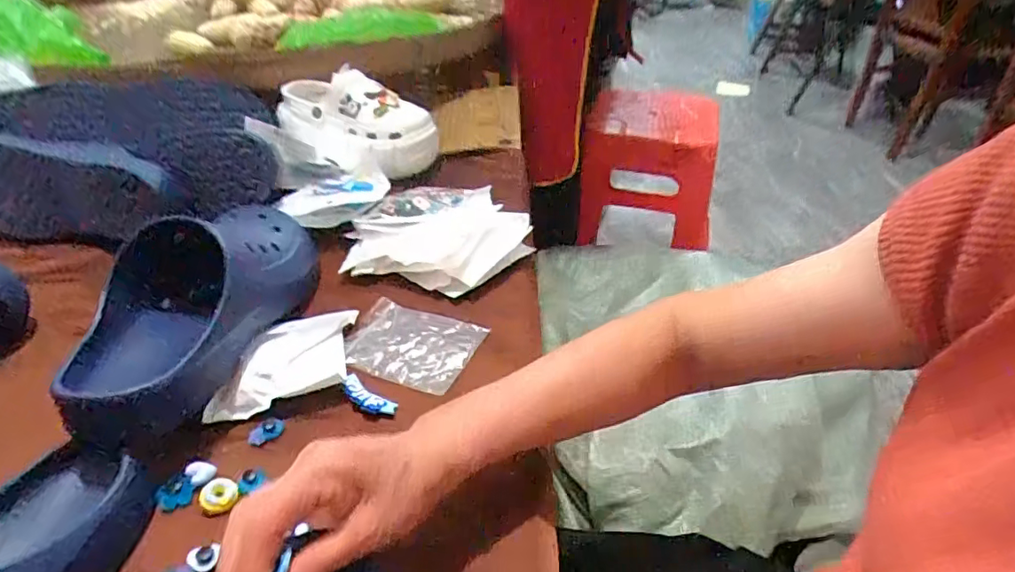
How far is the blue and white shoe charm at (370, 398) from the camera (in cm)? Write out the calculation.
Endpoints: (343, 380), (394, 415)
Actual size ≈ 5.1 cm
Size in the image = √((394 - 343)² + (415 - 380)²) = 62 px
Focal length ≈ 550 px
Distance = focal length × actual size / size in the image = 550 × 5.1 / 62 = 45.2 cm
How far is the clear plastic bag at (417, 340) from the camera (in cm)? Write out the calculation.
Endpoints: (353, 329), (467, 364)
Actual size ≈ 10.9 cm
Size in the image = √((467 - 353)² + (364 - 329)²) = 119 px
Distance = focal length × actual size / size in the image = 550 × 10.9 / 119 = 50.4 cm
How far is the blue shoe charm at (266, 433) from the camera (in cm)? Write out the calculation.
Endpoints: (247, 441), (285, 421)
Actual size ≈ 3.4 cm
Size in the image = √((285 - 247)² + (441 - 421)²) = 43 px
Distance = focal length × actual size / size in the image = 550 × 3.4 / 43 = 43.5 cm
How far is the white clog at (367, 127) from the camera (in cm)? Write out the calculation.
Endpoints: (286, 82), (429, 167)
Actual size ≈ 23.0 cm
Size in the image = √((429 - 286)² + (167 - 82)²) = 166 px
Distance = focal length × actual size / size in the image = 550 × 23.0 / 166 = 76.2 cm
